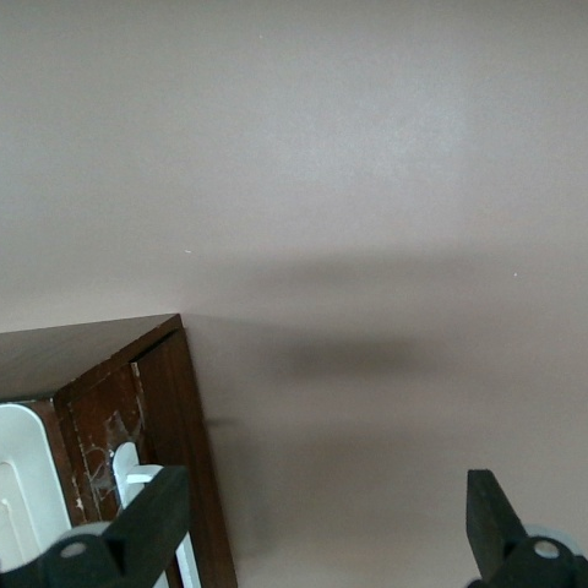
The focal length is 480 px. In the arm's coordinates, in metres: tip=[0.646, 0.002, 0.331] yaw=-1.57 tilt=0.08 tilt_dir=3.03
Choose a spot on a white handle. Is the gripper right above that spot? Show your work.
White handle: pixel (132, 477)
Spot straight below the gripper: (348, 274)
Offset right in the picture ≈ -0.159 m
Offset up in the picture ≈ -0.120 m
Picture right, in the arm's axes = (cos(yaw), sin(yaw)) = (cos(-1.57), sin(-1.57)) = (0.001, -1.000)
Picture up, in the arm's axes = (-sin(yaw), cos(yaw)) = (1.000, 0.001)
Move = offset right × picture right + offset up × picture up = -0.159 × (0.001, -1.000) + (-0.120) × (1.000, 0.001) = (-0.120, 0.159) m
Target = tip + move = (0.646, 0.002) + (-0.120, 0.159) = (0.526, 0.161) m
Distance to move = √((-0.120)² + 0.159²) = 0.199 m
Lined up (within 0.02 m)? 0.199 ≥ 0.02, so no
